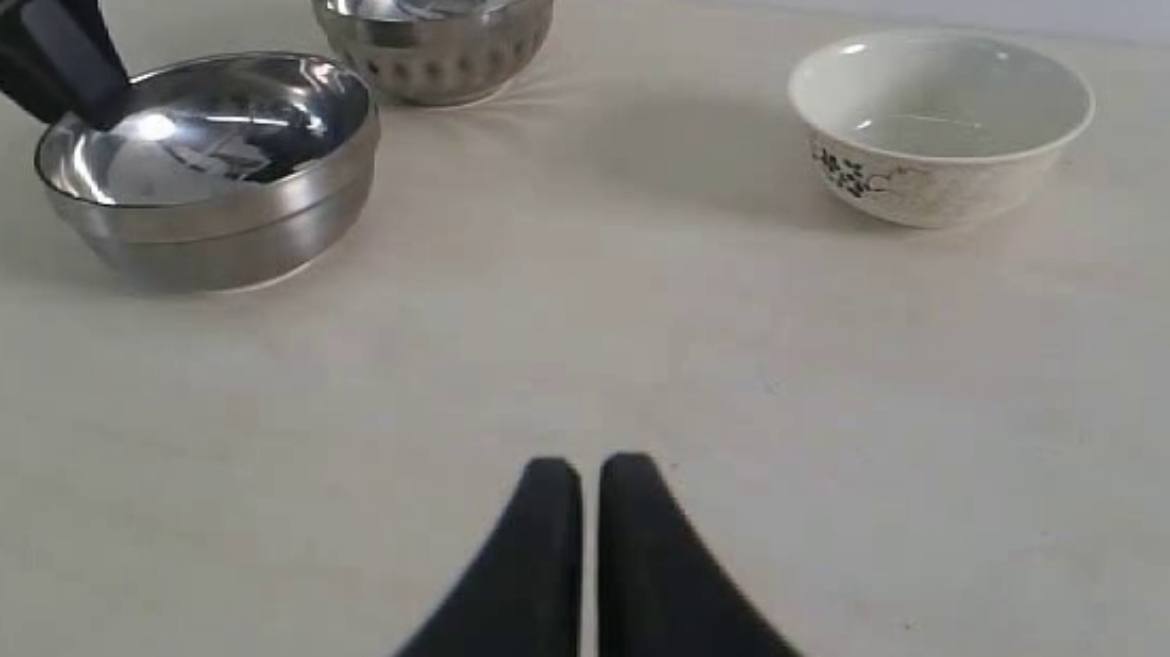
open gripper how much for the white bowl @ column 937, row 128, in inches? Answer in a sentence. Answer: The white bowl @ column 937, row 128 is roughly 4 in across.
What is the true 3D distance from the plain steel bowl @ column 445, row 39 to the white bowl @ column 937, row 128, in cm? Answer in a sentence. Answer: distance from the plain steel bowl @ column 445, row 39 to the white bowl @ column 937, row 128 is roughly 25 cm
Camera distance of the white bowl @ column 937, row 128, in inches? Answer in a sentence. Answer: The white bowl @ column 937, row 128 is at a depth of 20 in.
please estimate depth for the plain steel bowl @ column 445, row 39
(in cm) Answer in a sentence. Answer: The plain steel bowl @ column 445, row 39 has a depth from the camera of 54 cm.
